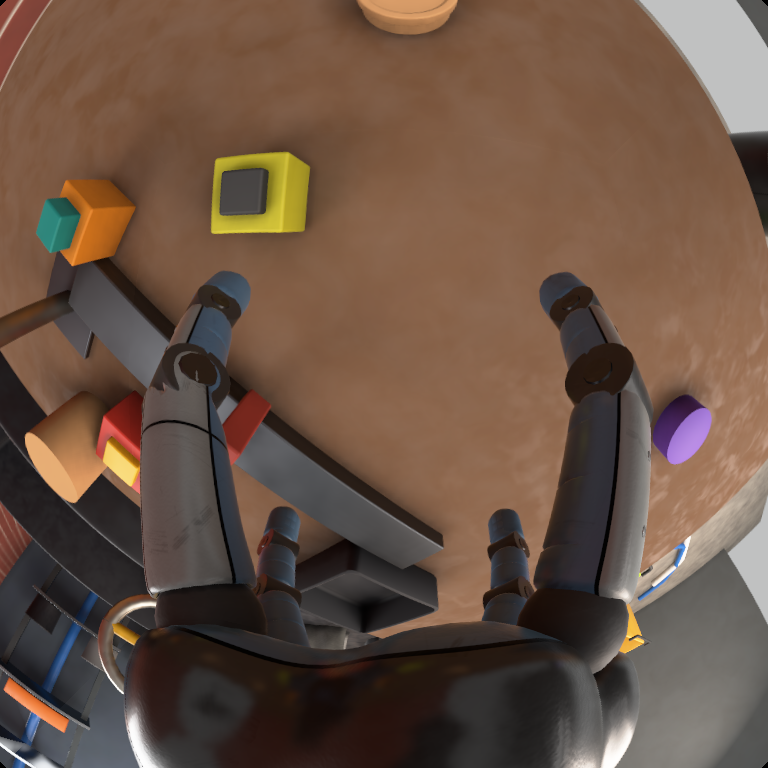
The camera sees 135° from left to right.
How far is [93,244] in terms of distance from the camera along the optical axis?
0.521ft

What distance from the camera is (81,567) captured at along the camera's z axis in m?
0.616

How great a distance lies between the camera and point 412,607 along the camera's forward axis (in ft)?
1.115

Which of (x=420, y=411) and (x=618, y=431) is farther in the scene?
(x=420, y=411)

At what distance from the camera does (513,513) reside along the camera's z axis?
15.6cm

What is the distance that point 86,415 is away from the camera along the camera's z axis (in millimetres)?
238

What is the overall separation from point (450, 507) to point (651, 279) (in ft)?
0.898

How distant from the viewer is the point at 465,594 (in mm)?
382

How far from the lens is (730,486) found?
0.297 meters

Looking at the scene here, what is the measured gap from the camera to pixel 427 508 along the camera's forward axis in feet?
0.975

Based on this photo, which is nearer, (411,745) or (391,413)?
(411,745)

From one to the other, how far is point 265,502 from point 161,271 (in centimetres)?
24.0

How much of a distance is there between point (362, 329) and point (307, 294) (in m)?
0.045

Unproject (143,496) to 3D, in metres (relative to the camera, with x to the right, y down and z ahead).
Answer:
(-0.042, 0.019, 0.043)

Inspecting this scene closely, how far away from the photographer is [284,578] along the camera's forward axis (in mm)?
118

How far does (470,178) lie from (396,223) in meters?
0.057

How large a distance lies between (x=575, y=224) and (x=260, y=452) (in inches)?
11.60

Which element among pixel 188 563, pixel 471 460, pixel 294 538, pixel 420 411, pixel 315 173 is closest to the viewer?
pixel 188 563

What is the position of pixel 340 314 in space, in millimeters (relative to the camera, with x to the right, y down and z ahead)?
(-30, -47, 216)

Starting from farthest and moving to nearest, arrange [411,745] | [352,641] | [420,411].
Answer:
[352,641] → [420,411] → [411,745]

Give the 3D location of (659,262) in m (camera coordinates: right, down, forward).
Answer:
(0.219, -0.097, 0.180)

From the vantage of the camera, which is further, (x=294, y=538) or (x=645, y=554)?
(x=645, y=554)

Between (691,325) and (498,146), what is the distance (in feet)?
0.765
